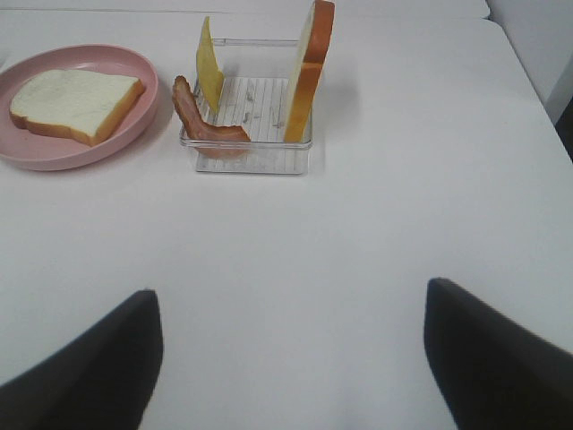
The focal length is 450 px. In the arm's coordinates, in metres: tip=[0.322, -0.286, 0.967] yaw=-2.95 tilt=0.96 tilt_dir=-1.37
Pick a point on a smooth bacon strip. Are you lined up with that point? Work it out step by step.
Smooth bacon strip: at (198, 129)
Where the gripper would land if lowered vertically: below the image
Gap right in the image ≈ -0.083 m
Gap up in the image ≈ 0.270 m
Image right, in the arm's axes = (cos(yaw), sin(yaw)) = (cos(-2.95), sin(-2.95)) = (-0.982, -0.190)
Image up, in the arm's axes = (-sin(yaw), cos(yaw)) = (0.190, -0.982)
Move = gap right × image right + gap up × image up = -0.083 × (-0.982, -0.190) + 0.270 × (0.190, -0.982) = (0.133, -0.249) m
Target = tip + move = (0.322, -0.286) + (0.133, -0.249) = (0.455, -0.535) m
Length of the move = √(0.133² + (-0.249)²) = 0.282 m
Lined up (within 0.02 m)? 0.282 ≥ 0.02, so no
